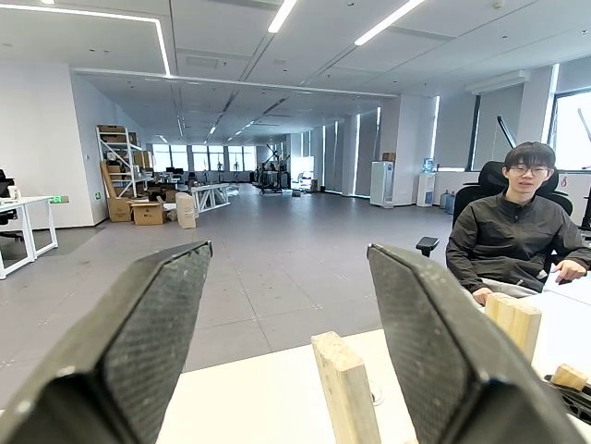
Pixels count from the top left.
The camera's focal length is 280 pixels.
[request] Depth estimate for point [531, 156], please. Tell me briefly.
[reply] I'd estimate 115.8 cm.
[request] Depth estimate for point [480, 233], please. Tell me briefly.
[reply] I'd estimate 133.6 cm.
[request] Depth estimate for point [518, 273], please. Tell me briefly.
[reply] I'd estimate 120.8 cm.
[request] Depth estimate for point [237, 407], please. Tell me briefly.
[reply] I'd estimate 40.5 cm.
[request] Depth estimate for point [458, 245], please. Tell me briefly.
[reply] I'd estimate 139.8 cm.
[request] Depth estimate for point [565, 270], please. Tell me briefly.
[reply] I'd estimate 106.7 cm.
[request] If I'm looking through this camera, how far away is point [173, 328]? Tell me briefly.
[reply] 7.3 cm or so.
